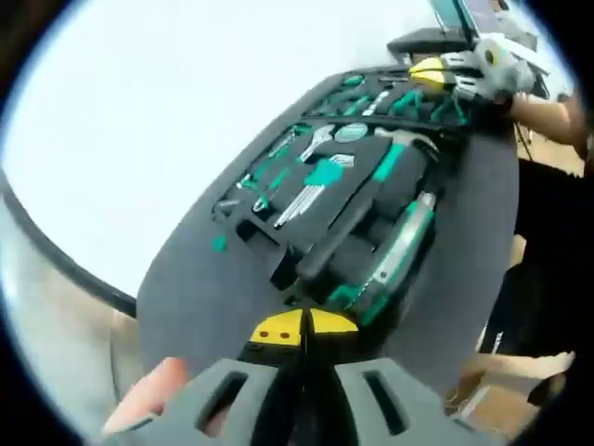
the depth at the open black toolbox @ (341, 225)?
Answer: 19.0cm
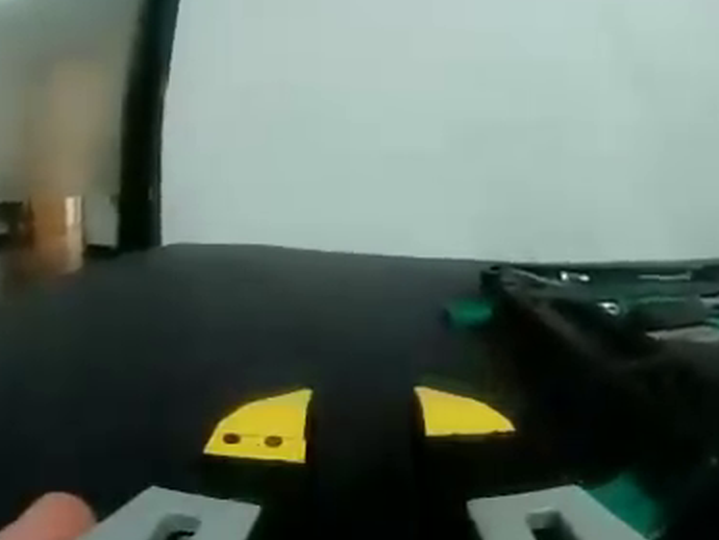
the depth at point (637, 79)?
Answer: 54.5cm
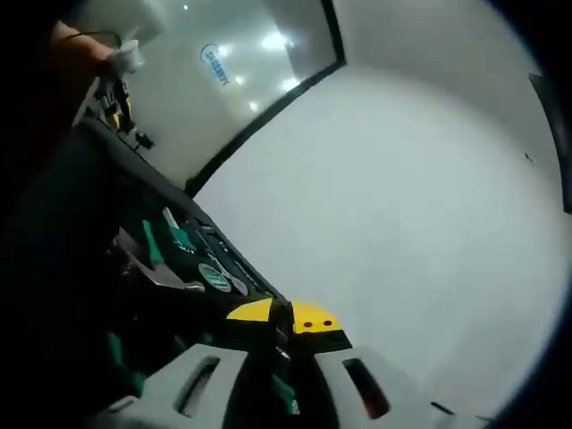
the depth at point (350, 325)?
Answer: 49.4cm
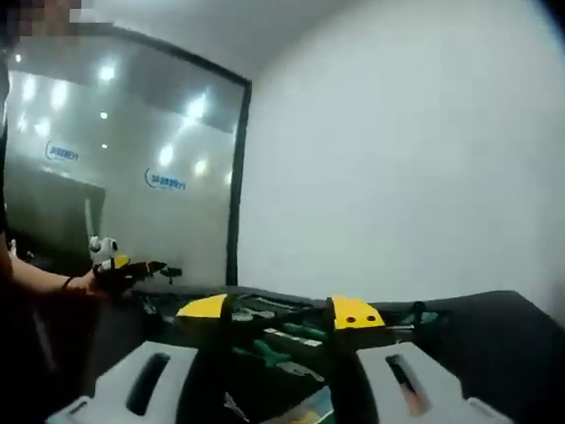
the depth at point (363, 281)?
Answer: 60.8cm
